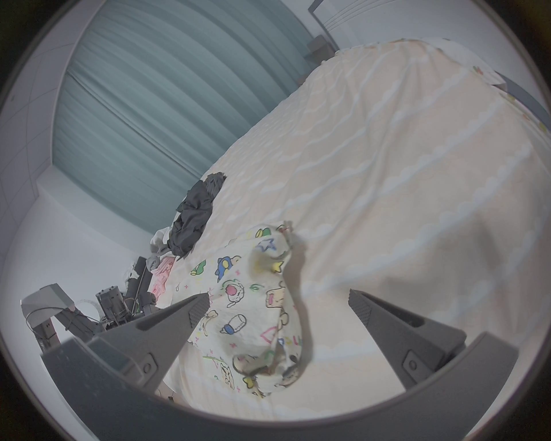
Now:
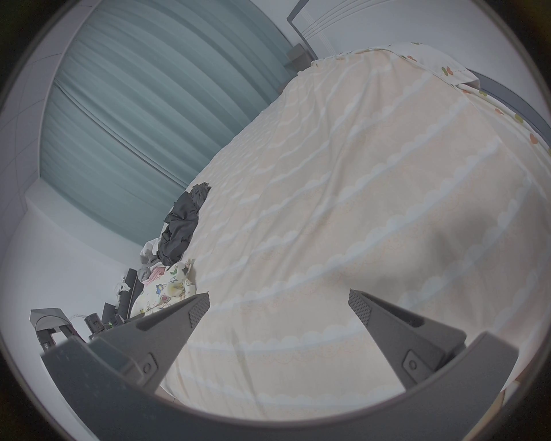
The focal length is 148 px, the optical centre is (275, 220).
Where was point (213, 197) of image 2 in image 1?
[229, 187]
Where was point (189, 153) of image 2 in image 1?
[205, 143]
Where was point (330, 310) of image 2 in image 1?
hidden
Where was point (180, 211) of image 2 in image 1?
[193, 200]
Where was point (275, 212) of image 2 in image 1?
[304, 202]
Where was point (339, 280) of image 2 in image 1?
[385, 282]
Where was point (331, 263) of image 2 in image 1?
[375, 262]
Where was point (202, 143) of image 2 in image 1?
[218, 133]
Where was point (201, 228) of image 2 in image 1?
[216, 218]
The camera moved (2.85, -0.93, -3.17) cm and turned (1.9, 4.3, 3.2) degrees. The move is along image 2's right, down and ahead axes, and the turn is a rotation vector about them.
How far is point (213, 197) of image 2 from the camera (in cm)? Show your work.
Match in image 1: (229, 187)
Lens distortion: small
Corrected for the turn = (229, 187) rotated by (-1.9, -4.3, -3.2) degrees = (215, 194)
Shift in y = 194 − 197 = -3 px, too small to triangulate
Estimated depth ≈ 58.8 cm
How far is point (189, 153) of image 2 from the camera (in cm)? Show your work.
Match in image 1: (205, 143)
Lens distortion: too large to triangulate
Estimated depth ≈ 131.3 cm
